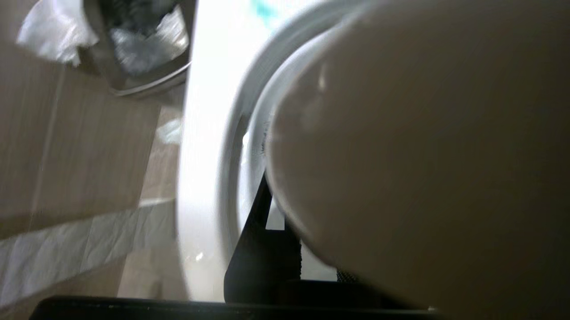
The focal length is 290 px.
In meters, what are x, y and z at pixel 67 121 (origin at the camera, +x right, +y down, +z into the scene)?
(-0.391, -0.070, 0.512)

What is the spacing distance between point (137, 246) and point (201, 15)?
55.1cm

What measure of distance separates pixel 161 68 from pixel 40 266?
341 mm

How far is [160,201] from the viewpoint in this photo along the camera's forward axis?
761 mm

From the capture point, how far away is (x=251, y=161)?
34.3 centimetres

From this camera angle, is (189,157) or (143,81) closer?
(189,157)

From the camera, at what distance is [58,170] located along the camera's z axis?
1.711 ft

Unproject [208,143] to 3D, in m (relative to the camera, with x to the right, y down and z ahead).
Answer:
(-0.073, -0.015, 0.275)

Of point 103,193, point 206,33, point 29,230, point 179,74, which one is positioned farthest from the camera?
point 103,193

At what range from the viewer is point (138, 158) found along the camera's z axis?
28.67 inches

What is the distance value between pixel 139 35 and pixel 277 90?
0.313 meters

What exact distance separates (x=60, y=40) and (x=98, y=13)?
7.1 cm

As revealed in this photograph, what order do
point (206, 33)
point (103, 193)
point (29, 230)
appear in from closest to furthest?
point (206, 33), point (29, 230), point (103, 193)

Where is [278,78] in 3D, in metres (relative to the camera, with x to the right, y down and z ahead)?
(-0.006, -0.094, 0.328)

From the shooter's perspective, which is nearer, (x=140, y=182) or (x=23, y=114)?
(x=23, y=114)

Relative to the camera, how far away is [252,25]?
0.266 m

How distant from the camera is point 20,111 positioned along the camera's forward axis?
1.422 ft

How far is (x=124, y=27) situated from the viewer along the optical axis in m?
0.477

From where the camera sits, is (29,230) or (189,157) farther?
(29,230)

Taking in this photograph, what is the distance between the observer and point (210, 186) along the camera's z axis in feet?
0.905

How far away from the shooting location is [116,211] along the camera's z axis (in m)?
0.702

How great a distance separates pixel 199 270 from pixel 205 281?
0.012 m

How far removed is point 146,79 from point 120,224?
311mm
